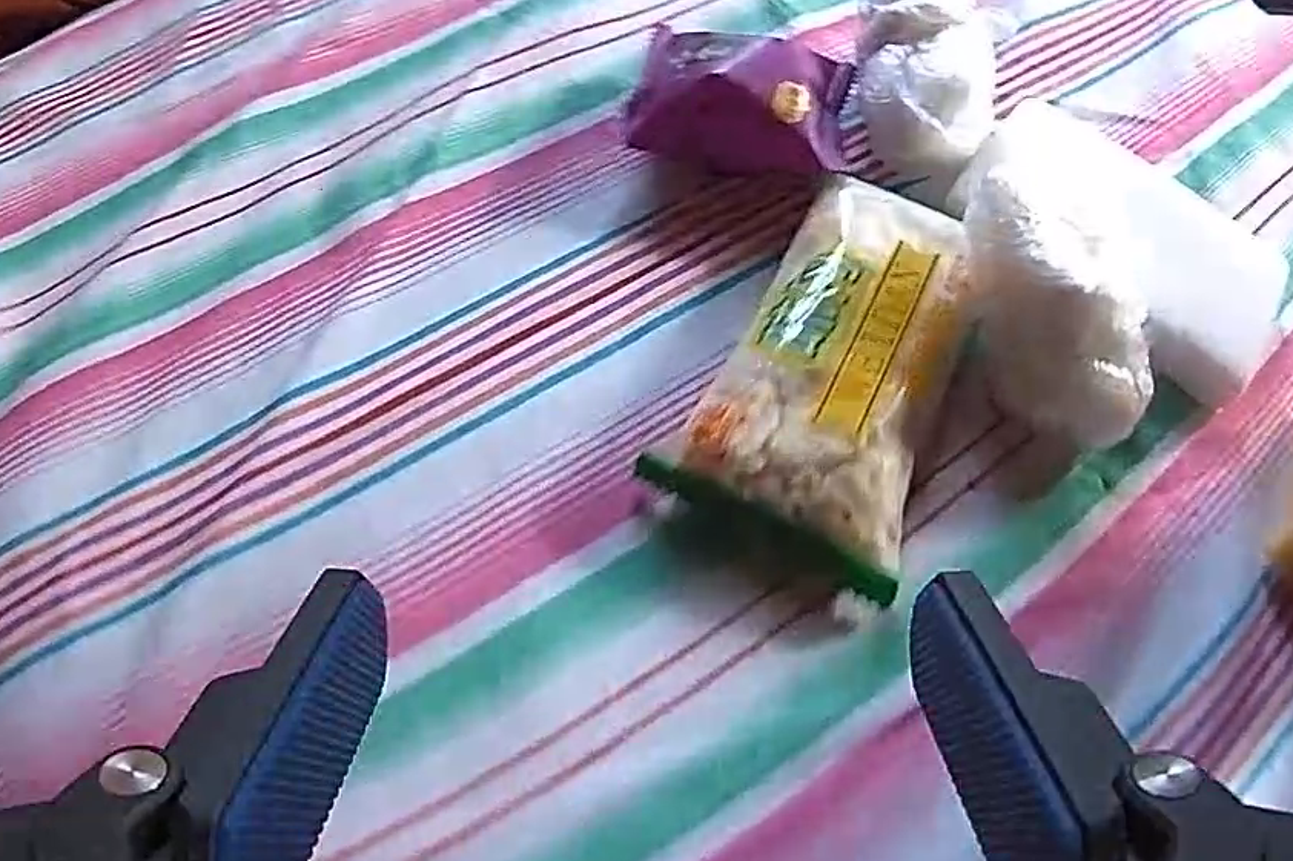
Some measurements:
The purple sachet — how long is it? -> approximately 2.3 in
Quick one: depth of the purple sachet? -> approximately 9.8 in
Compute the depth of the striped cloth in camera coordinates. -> approximately 9.7 in
